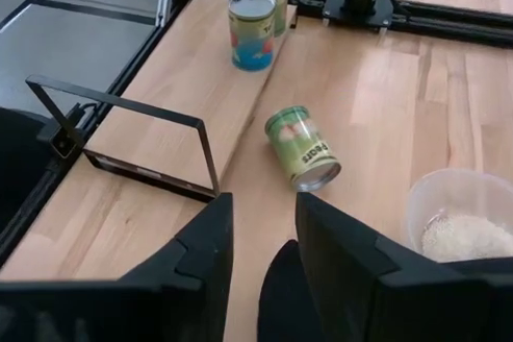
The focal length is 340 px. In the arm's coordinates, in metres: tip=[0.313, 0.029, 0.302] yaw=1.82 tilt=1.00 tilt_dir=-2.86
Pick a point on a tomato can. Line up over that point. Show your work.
Tomato can: pixel (250, 9)
Going straight down, the gripper lands at: (262, 330)
Gap right in the image ≈ -0.001 m
Gap up in the image ≈ 0.378 m
Image right, in the arm's axes = (cos(yaw), sin(yaw)) = (cos(1.82), sin(1.82)) = (-0.247, 0.969)
Image up, in the arm's axes = (-sin(yaw), cos(yaw)) = (-0.969, -0.247)
Move = gap right * image right + gap up * image up = -0.001 * (-0.247, 0.969) + 0.378 * (-0.969, -0.247) = (-0.366, -0.094) m
Goal = tip + move = (0.313, 0.029) + (-0.366, -0.094) = (-0.053, -0.065) m
Distance to move = sqrt((-0.366)^2 + (-0.094)^2) = 0.378 m
Already lined up (within 0.02 m)? 0.378 >= 0.02, so no
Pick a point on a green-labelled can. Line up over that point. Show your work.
Green-labelled can: pixel (312, 166)
Going straight down, the gripper lands at: (262, 330)
Gap right in the image ≈ 0.068 m
Gap up in the image ≈ 0.183 m
Image right, in the arm's axes = (cos(yaw), sin(yaw)) = (cos(1.82), sin(1.82)) = (-0.247, 0.969)
Image up, in the arm's axes = (-sin(yaw), cos(yaw)) = (-0.969, -0.247)
Move = gap right * image right + gap up * image up = 0.068 * (-0.247, 0.969) + 0.183 * (-0.969, -0.247) = (-0.194, 0.021) m
Goal = tip + move = (0.313, 0.029) + (-0.194, 0.021) = (0.119, 0.050) m
Distance to move = sqrt((-0.194)^2 + 0.021^2) = 0.195 m
Already lined up (within 0.02 m)? 0.195 >= 0.02, so no
